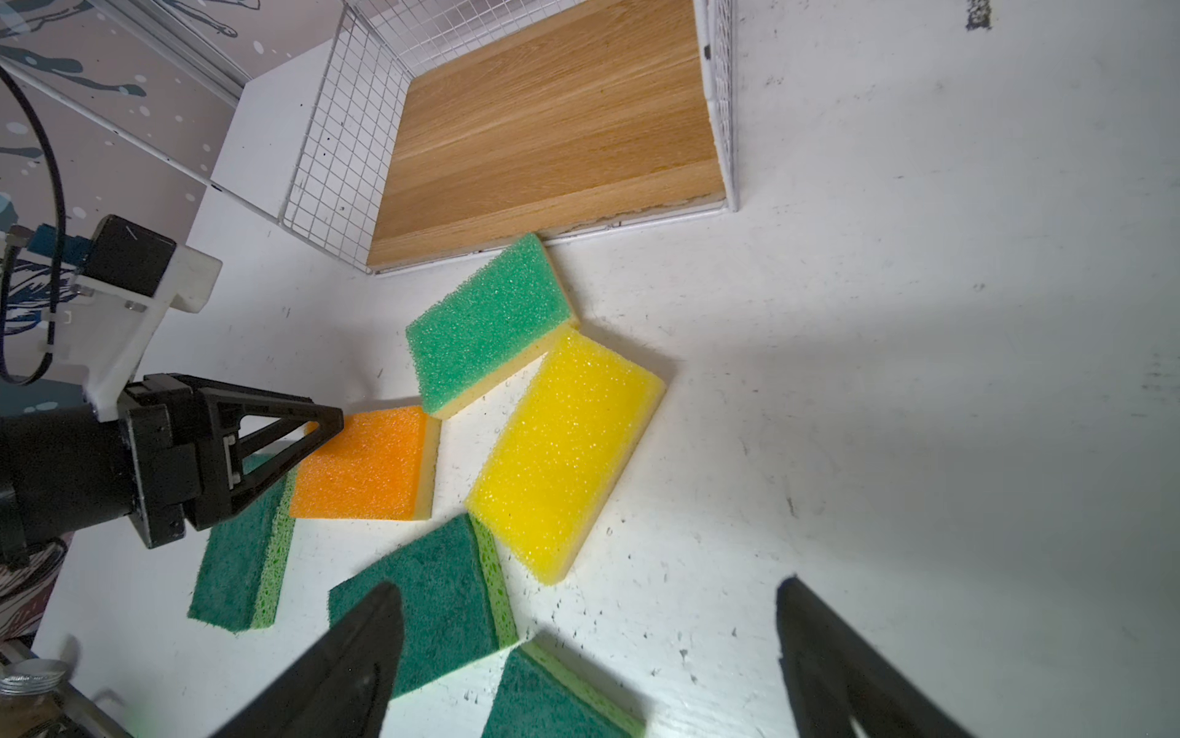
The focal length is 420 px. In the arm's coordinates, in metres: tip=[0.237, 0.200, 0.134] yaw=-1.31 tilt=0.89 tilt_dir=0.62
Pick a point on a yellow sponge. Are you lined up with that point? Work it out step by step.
Yellow sponge: at (561, 448)
Where the gripper would land if lowered vertically: (688, 558)
Error right in the image ≈ -0.060 m
Error up in the image ≈ 0.052 m
Image right, in the arm's axes = (cos(yaw), sin(yaw)) = (cos(-1.31), sin(-1.31)) = (0.258, -0.966)
Image up, in the arm's axes = (-sin(yaw), cos(yaw)) = (0.966, 0.258)
Move = error right × image right + error up × image up = -0.060 × (0.258, -0.966) + 0.052 × (0.966, 0.258) = (0.035, 0.071) m
Goal = tip + move = (0.237, 0.200) + (0.035, 0.071) = (0.272, 0.271) m
Length of the move = √(0.035² + 0.071²) = 0.079 m
Lined up (within 0.02 m)? 0.079 ≥ 0.02, so no
